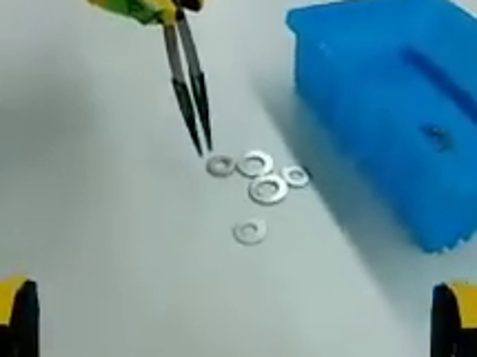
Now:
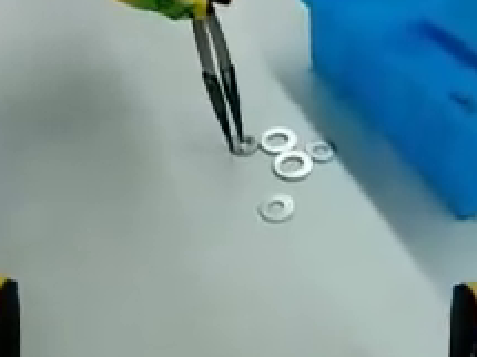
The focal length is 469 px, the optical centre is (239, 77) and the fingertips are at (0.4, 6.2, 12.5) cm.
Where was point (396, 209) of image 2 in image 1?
[365, 239]
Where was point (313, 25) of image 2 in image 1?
[299, 52]
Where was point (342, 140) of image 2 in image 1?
[318, 167]
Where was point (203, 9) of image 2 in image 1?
[172, 15]
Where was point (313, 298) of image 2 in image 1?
[281, 321]
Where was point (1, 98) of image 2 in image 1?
out of view
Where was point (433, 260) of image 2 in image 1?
[399, 290]
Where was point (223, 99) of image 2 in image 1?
[192, 107]
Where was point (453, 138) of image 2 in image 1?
[425, 174]
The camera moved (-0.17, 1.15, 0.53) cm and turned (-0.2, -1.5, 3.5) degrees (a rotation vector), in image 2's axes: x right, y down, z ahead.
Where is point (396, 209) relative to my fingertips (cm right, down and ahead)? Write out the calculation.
Same point in image 1: (365, 239)
Lens distortion: too large to triangulate
Estimated depth: about 19.6 cm
Right of the camera: about 7.0 cm
Down from the camera: about 5.9 cm
From the fingertips = (right, down, depth) - fingertips = (7.0, 5.9, 19.6) - (0.4, 6.2, 12.5) = (6.6, -0.3, 7.1) cm
Between the fingers? no
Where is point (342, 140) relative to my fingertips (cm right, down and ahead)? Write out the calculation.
Same point in image 1: (318, 167)
Lens distortion: small
Without the rotation = (318, 167) rotated by (0.2, 1.5, -3.5) degrees = (336, 160)
Shift in y = 160 - 140 = 20 px
Pixels from centre = 160 - 77 = 83 px
Depth = (focal length * move down - pixels from centre * move ahead) / shift = (469 * 1.15 - 83 * 0.53) / 20 = (539.35 - 43.99) / 20 = 495.36 / 20 = 24.8 cm
Right of the camera: about 5.6 cm
Down from the camera: about 3.4 cm
From the fingertips = (right, down, depth) - fingertips = (5.6, 3.4, 24.8) - (0.4, 6.2, 12.5) = (5.2, -2.8, 12.3) cm
Between the fingers? no
